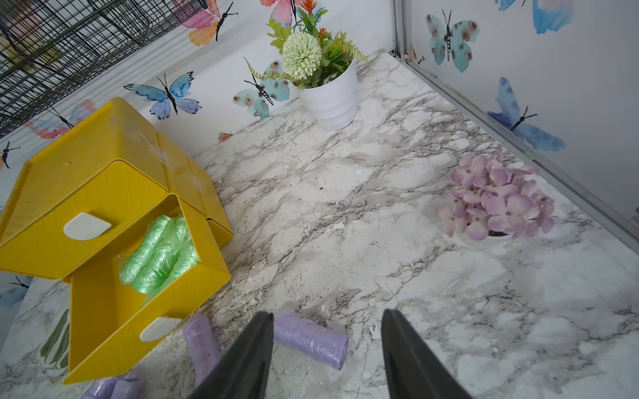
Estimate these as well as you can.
Looking down the gripper's axis, the fingertips are behind the purple roll @ column 320, row 342 by 10.8 cm.
Measured from the fingertips, the green roll @ column 140, row 255 is 35.8 cm away.
Laterally, the yellow drawer @ column 109, row 319 lies away from the gripper tips by 30.5 cm left.
